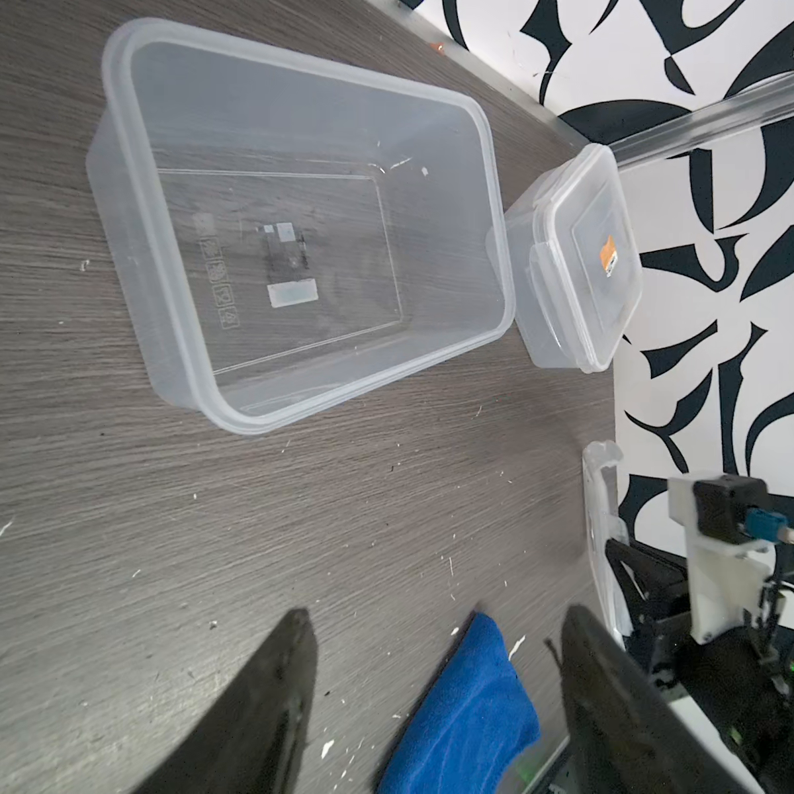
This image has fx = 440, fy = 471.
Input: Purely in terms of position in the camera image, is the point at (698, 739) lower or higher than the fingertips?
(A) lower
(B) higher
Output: (A)
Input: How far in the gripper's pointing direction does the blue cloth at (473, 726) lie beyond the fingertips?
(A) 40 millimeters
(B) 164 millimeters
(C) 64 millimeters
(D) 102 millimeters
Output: (B)
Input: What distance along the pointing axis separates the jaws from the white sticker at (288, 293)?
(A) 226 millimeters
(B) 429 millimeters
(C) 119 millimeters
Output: (A)
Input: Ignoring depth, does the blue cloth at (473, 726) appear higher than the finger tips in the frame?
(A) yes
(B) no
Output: (B)
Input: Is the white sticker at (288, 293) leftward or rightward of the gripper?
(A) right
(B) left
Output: (B)
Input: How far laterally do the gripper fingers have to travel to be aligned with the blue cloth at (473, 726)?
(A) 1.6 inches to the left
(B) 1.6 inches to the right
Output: (B)
